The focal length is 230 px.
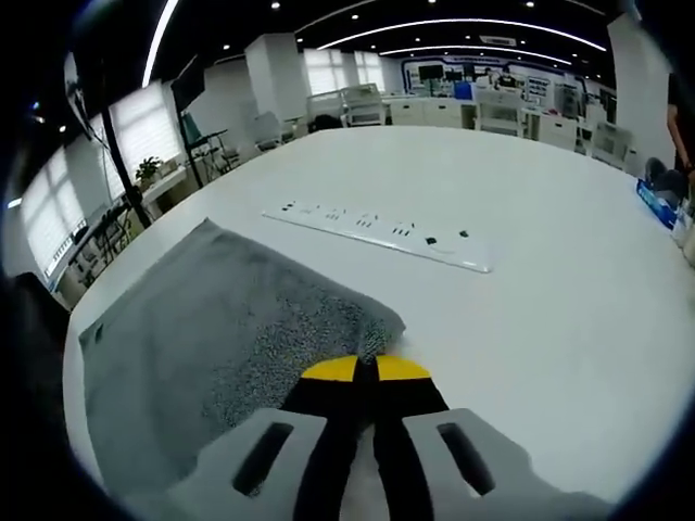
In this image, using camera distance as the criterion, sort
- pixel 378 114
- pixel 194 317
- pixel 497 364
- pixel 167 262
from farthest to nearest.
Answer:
pixel 378 114
pixel 167 262
pixel 194 317
pixel 497 364

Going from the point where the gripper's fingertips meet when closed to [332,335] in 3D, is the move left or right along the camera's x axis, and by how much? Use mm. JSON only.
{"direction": "left", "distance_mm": 27}

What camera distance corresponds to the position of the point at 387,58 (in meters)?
4.753

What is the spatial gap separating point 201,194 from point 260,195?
0.297 meters

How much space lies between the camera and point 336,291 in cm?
15.5

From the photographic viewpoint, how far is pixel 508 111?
4.992ft

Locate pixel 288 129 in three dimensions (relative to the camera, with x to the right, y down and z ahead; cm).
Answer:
(-111.1, -196.0, 312.9)

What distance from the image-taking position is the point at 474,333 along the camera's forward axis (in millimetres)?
126

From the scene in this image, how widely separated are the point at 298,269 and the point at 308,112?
2862 mm

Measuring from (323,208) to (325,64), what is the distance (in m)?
5.973

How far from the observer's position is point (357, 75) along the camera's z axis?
15.858 ft

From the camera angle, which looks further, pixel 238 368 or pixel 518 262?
pixel 518 262

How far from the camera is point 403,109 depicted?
6.842ft

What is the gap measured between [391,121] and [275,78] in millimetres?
2587

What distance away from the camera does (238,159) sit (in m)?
2.579

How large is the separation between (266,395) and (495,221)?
249mm

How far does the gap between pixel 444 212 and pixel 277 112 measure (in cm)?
426.3

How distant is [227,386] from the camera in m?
0.111

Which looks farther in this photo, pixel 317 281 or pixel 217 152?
pixel 217 152

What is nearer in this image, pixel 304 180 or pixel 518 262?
pixel 518 262

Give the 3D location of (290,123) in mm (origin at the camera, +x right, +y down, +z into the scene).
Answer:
(-1079, -2066, 3099)

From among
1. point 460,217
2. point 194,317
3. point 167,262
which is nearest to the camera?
point 194,317

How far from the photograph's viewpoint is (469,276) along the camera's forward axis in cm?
16.3

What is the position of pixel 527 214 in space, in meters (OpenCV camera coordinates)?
(0.193, -0.046, 0.210)

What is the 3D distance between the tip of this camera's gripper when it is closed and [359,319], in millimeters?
20

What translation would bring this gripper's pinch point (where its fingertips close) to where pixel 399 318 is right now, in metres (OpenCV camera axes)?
(0.013, -0.017, 0.004)

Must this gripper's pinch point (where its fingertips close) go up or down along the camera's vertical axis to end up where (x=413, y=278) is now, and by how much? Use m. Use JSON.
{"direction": "up", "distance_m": 0.037}
